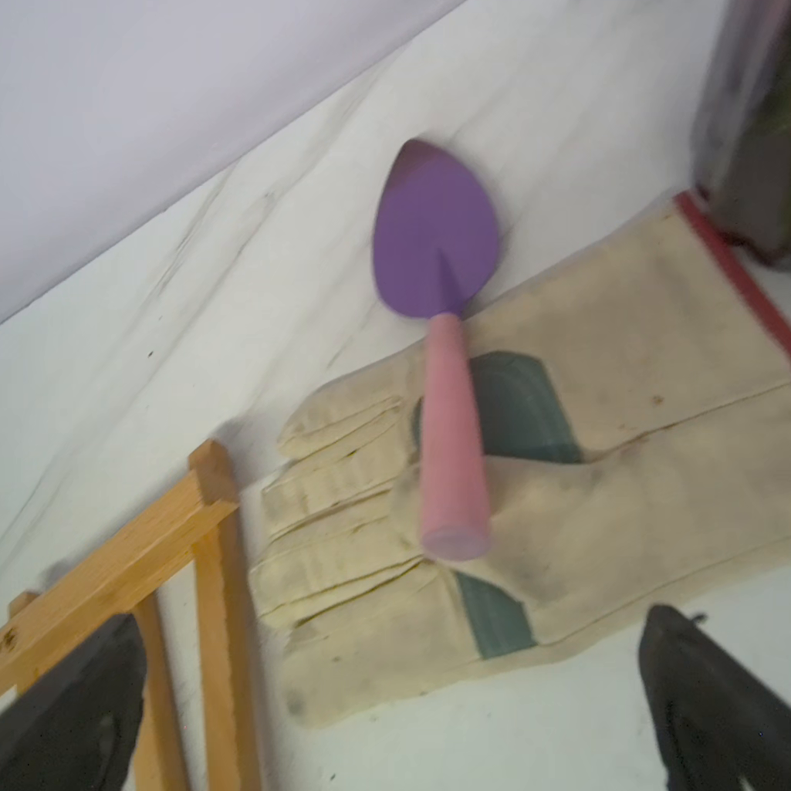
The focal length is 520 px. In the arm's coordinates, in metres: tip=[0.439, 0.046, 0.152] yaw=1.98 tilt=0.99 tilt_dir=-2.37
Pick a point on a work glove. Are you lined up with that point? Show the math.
Work glove: at (614, 490)
Going straight down, the gripper lands at: (546, 621)
Error right in the image ≈ 0.032 m
Error up in the image ≈ 0.042 m
Image right, in the arm's axes = (cos(yaw), sin(yaw)) = (cos(1.98), sin(1.98)) = (-0.398, 0.917)
Image up, in the arm's axes = (-sin(yaw), cos(yaw)) = (-0.917, -0.398)
Move = error right * image right + error up * image up = 0.032 * (-0.398, 0.917) + 0.042 * (-0.917, -0.398) = (-0.051, 0.013) m
New position = tip + move = (0.439, 0.046) + (-0.051, 0.013) = (0.388, 0.059) m
Length of the move = sqrt((-0.051)^2 + 0.013^2) = 0.053 m
Lined up (within 0.02 m)? 0.053 >= 0.02, so no
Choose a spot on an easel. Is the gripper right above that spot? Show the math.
Easel: at (101, 586)
Going straight down, the gripper lands at: (546, 621)
Error right in the image ≈ -0.228 m
Error up in the image ≈ 0.010 m
Image right, in the arm's axes = (cos(yaw), sin(yaw)) = (cos(1.98), sin(1.98)) = (-0.398, 0.917)
Image up, in the arm's axes = (-sin(yaw), cos(yaw)) = (-0.917, -0.398)
Move = error right * image right + error up * image up = -0.228 * (-0.398, 0.917) + 0.010 * (-0.917, -0.398) = (0.082, -0.213) m
New position = tip + move = (0.439, 0.046) + (0.082, -0.213) = (0.521, -0.167) m
Length of the move = sqrt(0.082^2 + (-0.213)^2) = 0.228 m
Lined up (within 0.02 m)? 0.228 >= 0.02, so no
